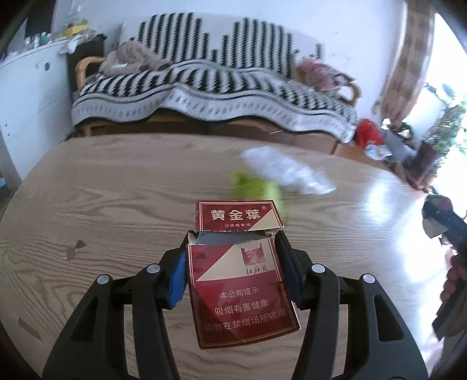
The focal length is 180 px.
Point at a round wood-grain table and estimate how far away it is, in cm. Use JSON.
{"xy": [117, 190], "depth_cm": 24.2}
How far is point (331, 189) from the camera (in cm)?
29.6
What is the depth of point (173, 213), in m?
0.23
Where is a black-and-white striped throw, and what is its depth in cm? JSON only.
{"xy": [210, 87], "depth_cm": 70.4}
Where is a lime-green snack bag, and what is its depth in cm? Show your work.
Position in the image: (260, 190)
Endpoints: (233, 183), (281, 196)
Apparent span = sqrt((281 - 233)**2 + (196 - 183)**2) = 50 px
Real span ~ 6.6 cm
Depth = focal length * real span / apparent span = 180 * 6.6 / 50 = 23.8 cm
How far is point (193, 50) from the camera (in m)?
0.93
